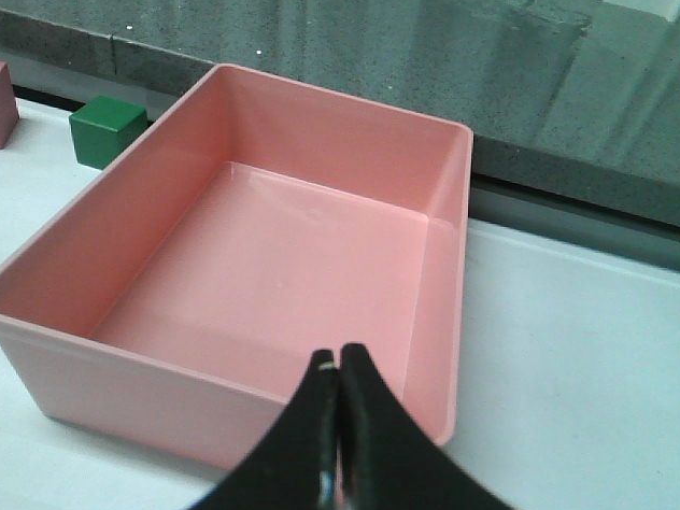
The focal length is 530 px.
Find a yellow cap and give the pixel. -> No yellow cap in view, so I can't say.
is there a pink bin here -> yes
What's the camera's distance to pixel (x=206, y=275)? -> 16.6 inches
